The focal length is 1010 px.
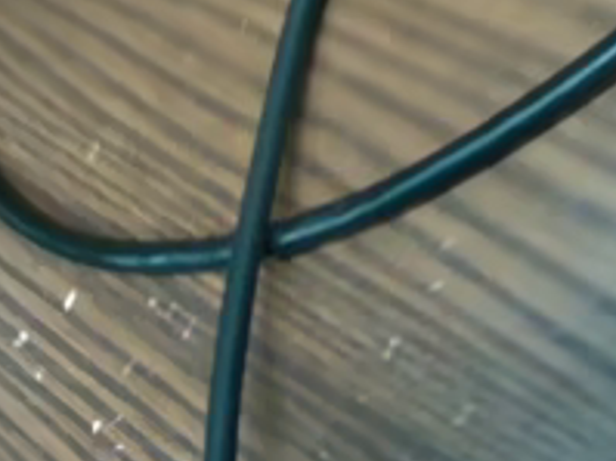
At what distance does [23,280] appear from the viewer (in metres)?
0.16

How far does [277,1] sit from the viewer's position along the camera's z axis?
147 millimetres

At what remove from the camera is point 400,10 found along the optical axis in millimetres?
137

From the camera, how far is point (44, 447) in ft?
0.50

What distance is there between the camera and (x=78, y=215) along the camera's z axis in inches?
6.19

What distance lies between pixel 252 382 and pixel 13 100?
0.07 meters

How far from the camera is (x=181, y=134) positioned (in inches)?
5.93

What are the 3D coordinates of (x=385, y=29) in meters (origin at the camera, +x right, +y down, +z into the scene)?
(0.011, -0.027, 0.138)

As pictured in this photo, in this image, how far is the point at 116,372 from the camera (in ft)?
0.48

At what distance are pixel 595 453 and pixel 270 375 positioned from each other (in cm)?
4.5

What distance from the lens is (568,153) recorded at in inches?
4.80

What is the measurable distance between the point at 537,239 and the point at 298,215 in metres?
0.03

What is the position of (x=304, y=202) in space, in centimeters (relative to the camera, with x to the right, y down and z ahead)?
(0.0, -0.4, 13.8)

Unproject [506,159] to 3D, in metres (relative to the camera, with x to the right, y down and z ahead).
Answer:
(0.025, -0.009, 0.126)

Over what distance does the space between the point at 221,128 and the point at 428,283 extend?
4.1 centimetres

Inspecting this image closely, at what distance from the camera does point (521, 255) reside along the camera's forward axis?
12.2 cm
